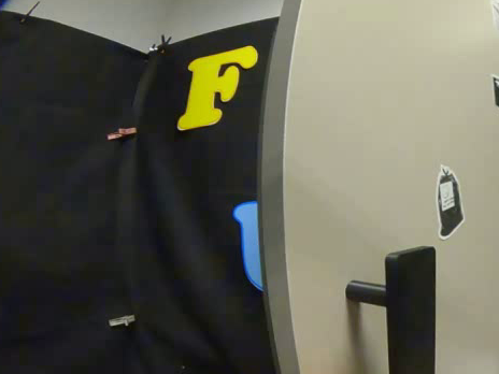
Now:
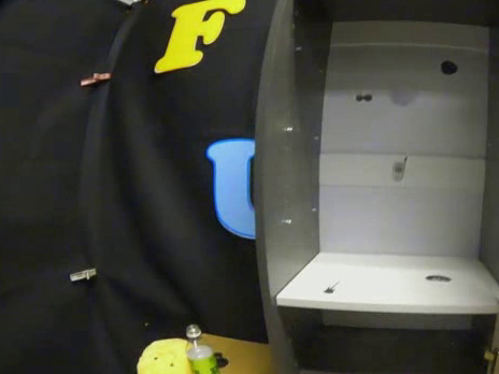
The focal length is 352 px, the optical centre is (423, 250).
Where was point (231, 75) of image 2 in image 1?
[252, 135]
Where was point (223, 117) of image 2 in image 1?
[246, 178]
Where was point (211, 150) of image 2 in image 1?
[237, 211]
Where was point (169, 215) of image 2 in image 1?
[202, 270]
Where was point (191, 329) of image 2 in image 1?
out of view
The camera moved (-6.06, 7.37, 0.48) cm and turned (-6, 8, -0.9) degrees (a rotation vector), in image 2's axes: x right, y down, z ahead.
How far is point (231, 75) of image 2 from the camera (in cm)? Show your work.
In image 1: (252, 135)
Lens distortion: too large to triangulate
Estimated depth ≈ 68.3 cm
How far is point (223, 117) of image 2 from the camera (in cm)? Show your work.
In image 1: (246, 178)
Lens distortion: too large to triangulate
Estimated depth ≈ 71.2 cm
